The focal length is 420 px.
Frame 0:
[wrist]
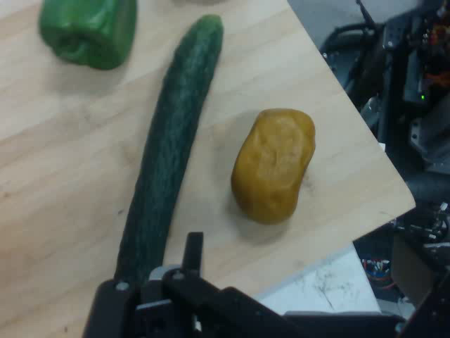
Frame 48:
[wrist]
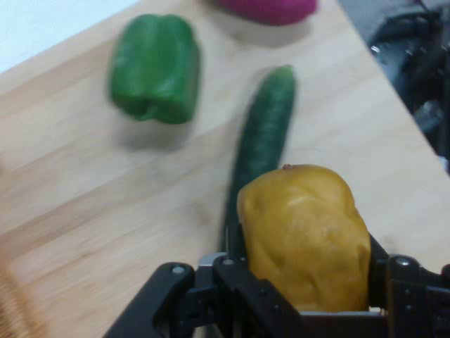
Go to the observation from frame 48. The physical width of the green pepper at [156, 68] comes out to 0.073 m.
